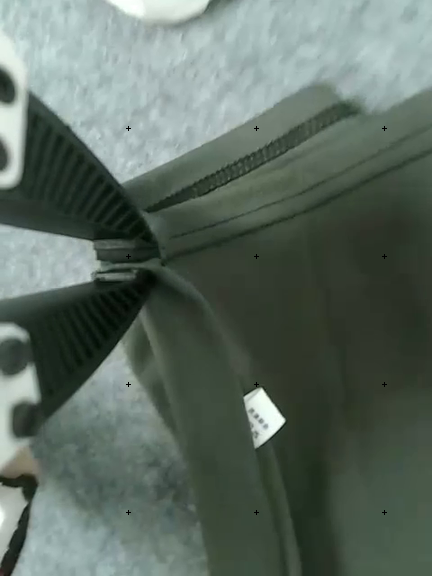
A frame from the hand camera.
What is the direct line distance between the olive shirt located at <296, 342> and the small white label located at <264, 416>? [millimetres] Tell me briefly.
That's roughly 32 millimeters.
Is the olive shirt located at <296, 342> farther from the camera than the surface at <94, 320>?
Yep.
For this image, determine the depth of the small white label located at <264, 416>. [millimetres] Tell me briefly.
It's about 160 millimeters away.
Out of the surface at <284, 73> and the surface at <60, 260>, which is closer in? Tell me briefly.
The surface at <284, 73> is nearer.
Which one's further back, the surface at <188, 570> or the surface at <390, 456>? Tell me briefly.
The surface at <188, 570>.
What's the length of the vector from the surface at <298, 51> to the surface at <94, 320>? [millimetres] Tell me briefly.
Straight line: 143 millimeters.
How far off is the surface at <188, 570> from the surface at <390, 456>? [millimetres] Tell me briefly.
Around 109 millimeters.
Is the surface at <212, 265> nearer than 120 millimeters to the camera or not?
Nope.
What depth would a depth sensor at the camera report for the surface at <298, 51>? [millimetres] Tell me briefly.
It's about 171 millimeters away.
